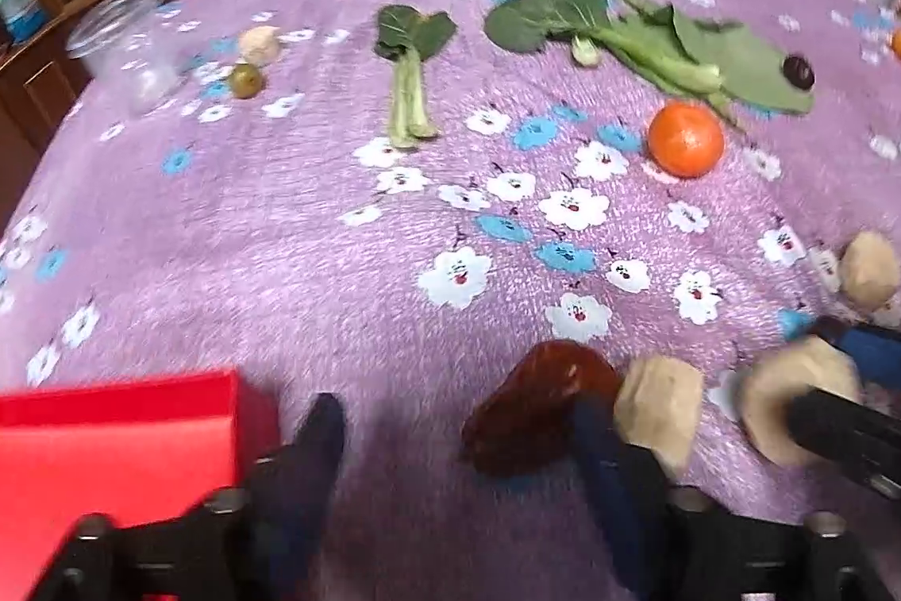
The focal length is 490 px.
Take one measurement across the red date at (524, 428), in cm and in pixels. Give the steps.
True size: about 4.8 cm
Edges: (483, 473), (596, 351)
Size in the image = sqrt((596 - 483)^2 + (473 - 351)^2) = 166 px
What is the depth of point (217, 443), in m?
0.149
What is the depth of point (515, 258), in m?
0.182
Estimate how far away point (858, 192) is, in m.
0.188
